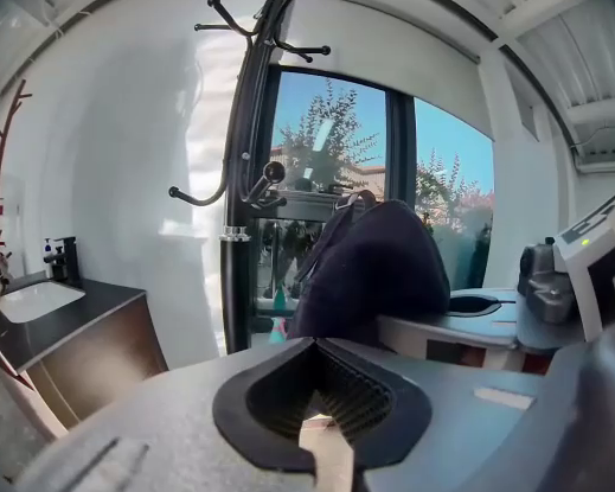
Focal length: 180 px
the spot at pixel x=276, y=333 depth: 69 centimeters
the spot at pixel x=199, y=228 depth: 49 centimeters
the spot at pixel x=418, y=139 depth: 83 centimeters
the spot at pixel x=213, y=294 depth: 52 centimeters
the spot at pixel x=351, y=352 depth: 8 centimeters
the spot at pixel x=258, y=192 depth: 20 centimeters
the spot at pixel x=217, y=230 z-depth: 50 centimeters
